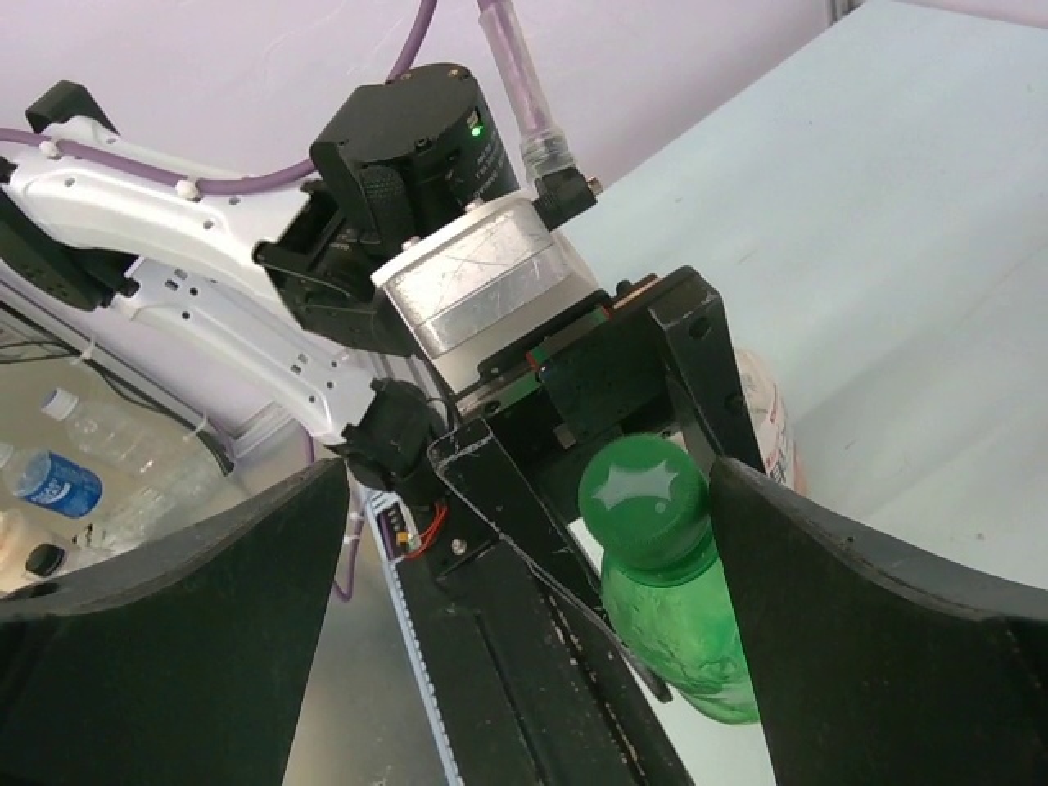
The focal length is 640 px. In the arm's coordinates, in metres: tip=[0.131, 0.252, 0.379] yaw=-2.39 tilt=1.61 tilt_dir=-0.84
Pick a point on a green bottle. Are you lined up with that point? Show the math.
Green bottle: at (642, 490)
Where the gripper would land if lowered vertically: (609, 568)
Error right in the image ≈ 0.024 m
Error up in the image ≈ -0.006 m, after correcting for the viewing angle (in raw pixels, the point is above the landing spot)
Image right, in the arm's axes = (cos(yaw), sin(yaw)) = (cos(-2.39), sin(-2.39)) = (-0.731, -0.683)
Image up, in the arm's axes = (-sin(yaw), cos(yaw)) = (0.683, -0.731)
Move = error right × image right + error up × image up = 0.024 × (-0.731, -0.683) + (-0.006) × (0.683, -0.731) = (-0.022, -0.012) m
New position = tip + move = (0.131, 0.252) + (-0.022, -0.012) = (0.109, 0.240) m
Length of the move = √((-0.022)² + (-0.012)²) = 0.025 m
Lined up (within 0.02 m)? 0.025 ≥ 0.02, so no
